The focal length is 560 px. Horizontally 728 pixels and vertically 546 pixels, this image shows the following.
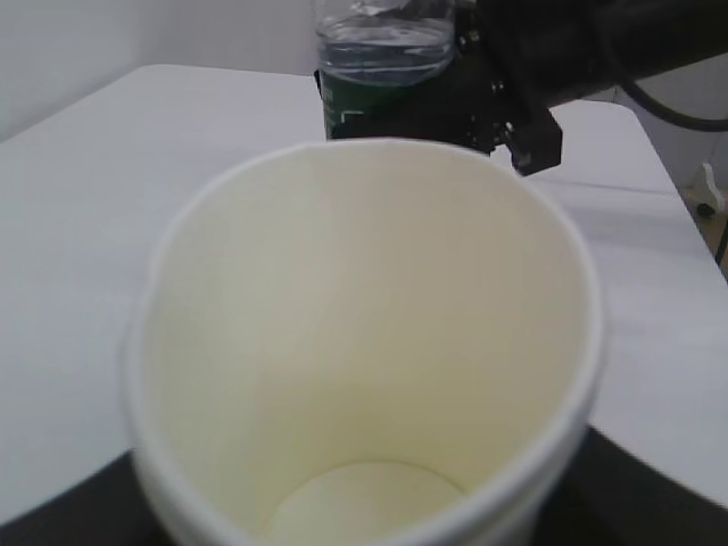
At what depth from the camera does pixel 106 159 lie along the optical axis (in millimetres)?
480

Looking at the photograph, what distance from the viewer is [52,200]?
42.1cm

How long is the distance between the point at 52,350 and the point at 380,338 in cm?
23.4

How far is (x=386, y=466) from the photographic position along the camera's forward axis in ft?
0.490

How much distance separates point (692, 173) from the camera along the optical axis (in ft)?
6.488

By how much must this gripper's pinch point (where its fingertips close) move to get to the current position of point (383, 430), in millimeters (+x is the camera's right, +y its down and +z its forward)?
(3, 13, 22)

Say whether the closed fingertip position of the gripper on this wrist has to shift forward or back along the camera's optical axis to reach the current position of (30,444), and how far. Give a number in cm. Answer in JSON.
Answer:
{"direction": "forward", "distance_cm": 12.4}

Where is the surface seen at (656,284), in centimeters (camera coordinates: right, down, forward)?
(18.4, 1.9, 35.4)

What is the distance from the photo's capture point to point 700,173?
1985 mm

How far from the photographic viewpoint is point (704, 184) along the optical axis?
1984 mm

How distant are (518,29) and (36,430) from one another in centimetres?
28.6

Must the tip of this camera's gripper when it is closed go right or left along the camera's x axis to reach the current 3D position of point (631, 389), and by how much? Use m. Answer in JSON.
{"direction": "right", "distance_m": 0.131}

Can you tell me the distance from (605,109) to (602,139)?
92 millimetres

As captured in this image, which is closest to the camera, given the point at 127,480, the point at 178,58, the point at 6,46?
the point at 127,480

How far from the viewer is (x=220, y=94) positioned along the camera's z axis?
621mm

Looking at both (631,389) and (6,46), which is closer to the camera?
(631,389)

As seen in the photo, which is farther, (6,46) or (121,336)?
(6,46)

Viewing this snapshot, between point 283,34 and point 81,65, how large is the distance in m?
0.587

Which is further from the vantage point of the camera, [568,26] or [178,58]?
[178,58]

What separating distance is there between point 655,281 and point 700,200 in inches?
76.87

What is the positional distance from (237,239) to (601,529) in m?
0.069

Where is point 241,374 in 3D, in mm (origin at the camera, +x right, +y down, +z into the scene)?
(-23, 23, 106)

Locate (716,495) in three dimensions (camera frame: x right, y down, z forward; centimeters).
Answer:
(14.5, 9.9, 23.2)

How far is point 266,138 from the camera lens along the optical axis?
1.728ft

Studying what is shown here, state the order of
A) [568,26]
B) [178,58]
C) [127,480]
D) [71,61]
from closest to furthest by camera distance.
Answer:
[127,480], [568,26], [71,61], [178,58]

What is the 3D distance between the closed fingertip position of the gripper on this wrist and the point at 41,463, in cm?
18.9

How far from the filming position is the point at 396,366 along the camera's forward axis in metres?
0.132
